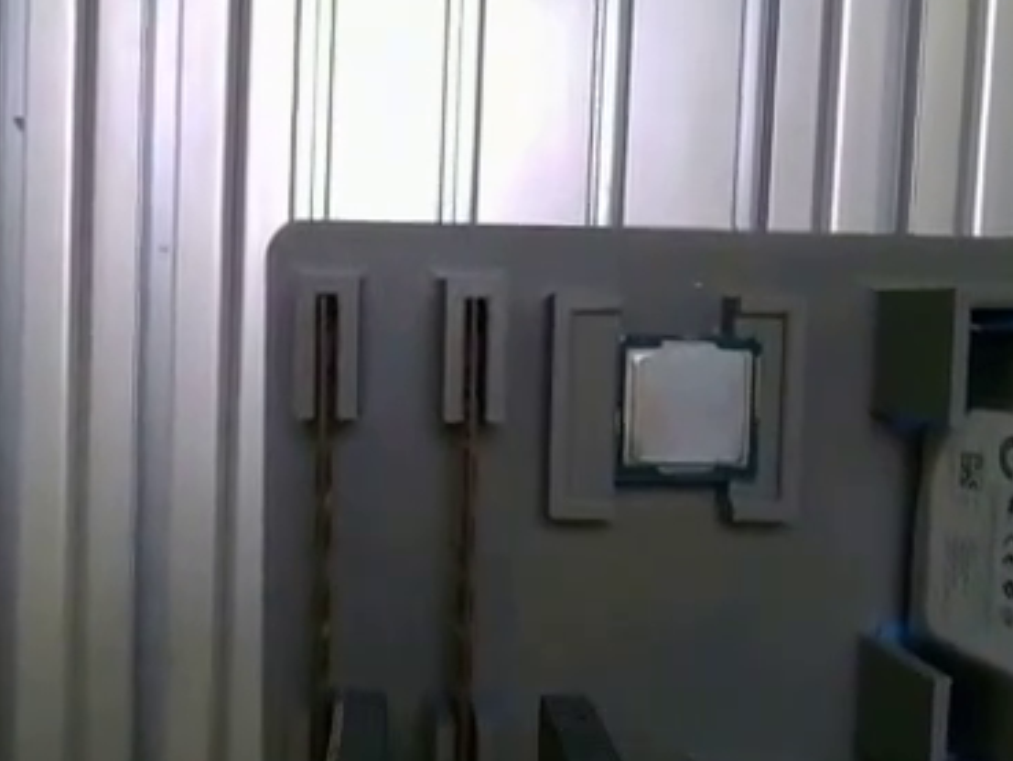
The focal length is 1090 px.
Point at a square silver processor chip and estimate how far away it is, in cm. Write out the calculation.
Position in the image: (690, 385)
Edge pixels: (685, 475), (691, 340)
Apparent size = √((691 − 685)² + (475 − 340)²) = 135 px
Real size ≈ 3.4 cm
Distance = focal length × real size / apparent size = 1090 × 3.4 / 135 = 27.5 cm
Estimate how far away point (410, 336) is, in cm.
27.7
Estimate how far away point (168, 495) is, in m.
0.288
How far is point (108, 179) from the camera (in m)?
0.282
